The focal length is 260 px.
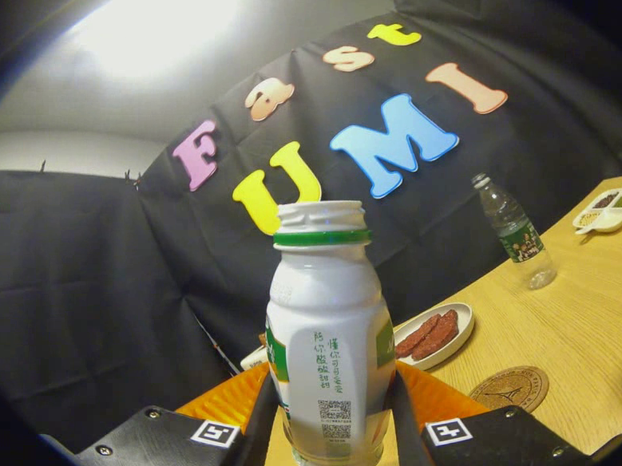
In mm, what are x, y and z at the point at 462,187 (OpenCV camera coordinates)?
(380, -145, 580)

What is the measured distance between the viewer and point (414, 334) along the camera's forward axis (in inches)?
14.31

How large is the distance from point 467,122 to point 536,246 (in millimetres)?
458

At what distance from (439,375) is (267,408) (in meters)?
0.269

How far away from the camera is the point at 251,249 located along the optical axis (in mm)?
813

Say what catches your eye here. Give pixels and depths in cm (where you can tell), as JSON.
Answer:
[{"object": "wooden table", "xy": [561, 337]}, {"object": "white juice bottle", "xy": [330, 337], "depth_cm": 8.5}, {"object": "round brown coaster", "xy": [511, 387], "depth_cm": 15.0}, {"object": "white divided tray", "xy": [608, 210]}, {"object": "clear water bottle", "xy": [515, 233]}]

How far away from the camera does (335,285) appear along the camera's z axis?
8.9 centimetres

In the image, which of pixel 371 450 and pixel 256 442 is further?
pixel 371 450

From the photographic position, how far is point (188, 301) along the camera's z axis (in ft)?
3.028

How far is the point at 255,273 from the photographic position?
2.655 ft

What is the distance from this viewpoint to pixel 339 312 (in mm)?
87

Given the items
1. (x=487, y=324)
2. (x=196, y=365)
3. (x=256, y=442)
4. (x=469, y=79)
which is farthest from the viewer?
(x=196, y=365)

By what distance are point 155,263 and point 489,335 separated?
107.9 cm

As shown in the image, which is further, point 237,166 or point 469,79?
point 237,166

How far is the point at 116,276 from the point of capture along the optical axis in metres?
0.753

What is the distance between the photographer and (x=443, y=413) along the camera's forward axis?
0.212 ft

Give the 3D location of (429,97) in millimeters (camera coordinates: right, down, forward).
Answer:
(317, -453, 594)

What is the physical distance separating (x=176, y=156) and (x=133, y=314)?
709 mm
